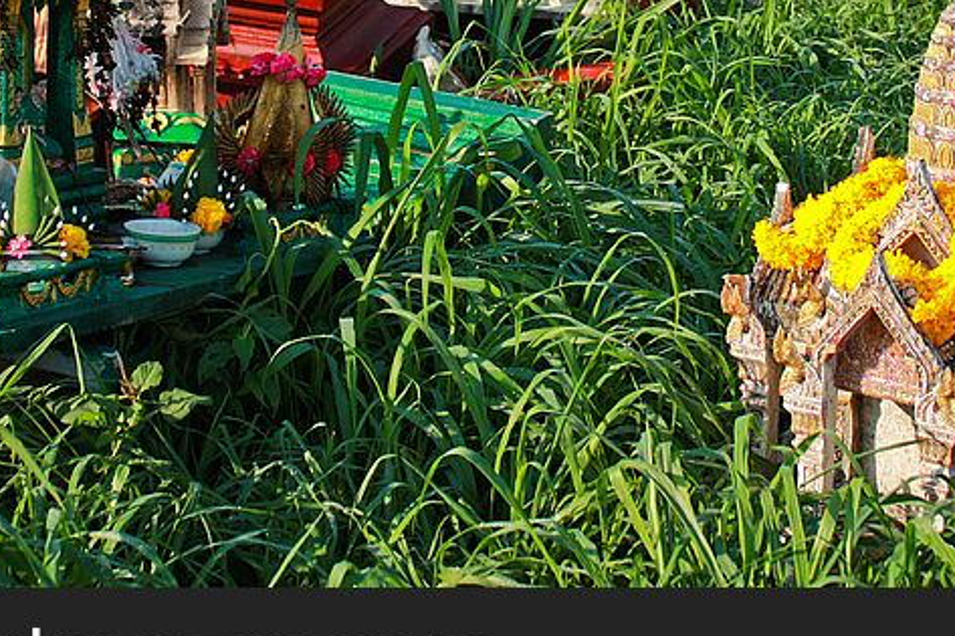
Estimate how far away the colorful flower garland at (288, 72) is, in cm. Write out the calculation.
Opposite edges: (250, 61), (327, 74)
Physical size ≈ 16.3 cm
Apparent size = √((327 − 250)² + (74 − 61)²) = 78 px
Focal length ≈ 1840 px
Depth = focal length × physical size ÷ apparent size = 1840 × 16.3 ÷ 78 = 384.5 cm
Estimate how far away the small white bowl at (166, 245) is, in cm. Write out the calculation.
Opposite edges: (123, 239), (200, 239)
Physical size ≈ 14.2 cm
Apparent size = 200 − 123 = 77 px
Depth = focal length × physical size ÷ apparent size = 1840 × 14.2 ÷ 77 = 339.3 cm
